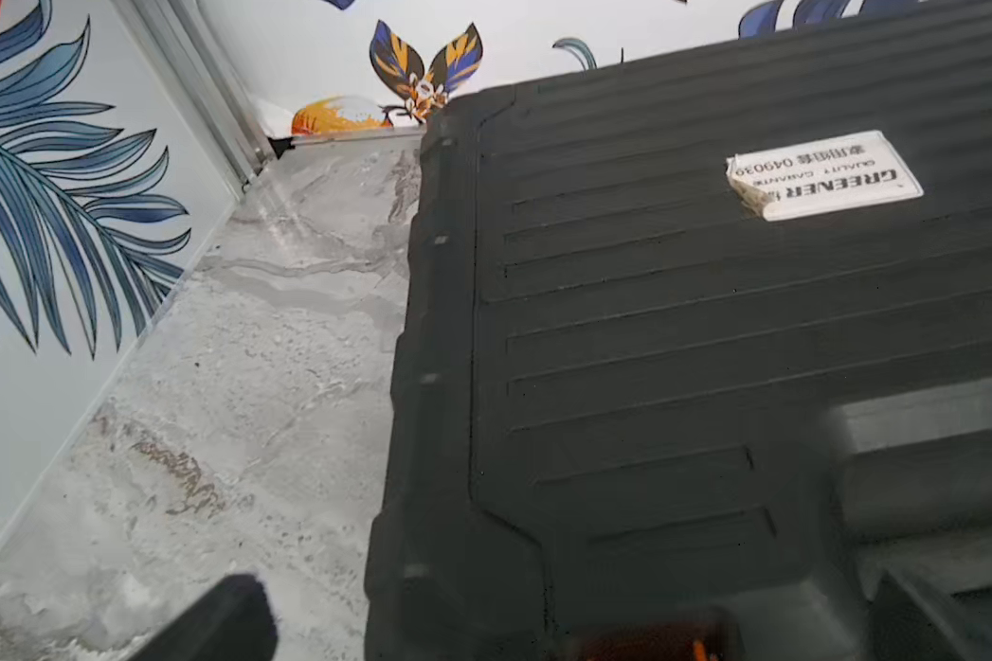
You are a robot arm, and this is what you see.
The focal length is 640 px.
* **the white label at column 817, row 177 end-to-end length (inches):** 2.6
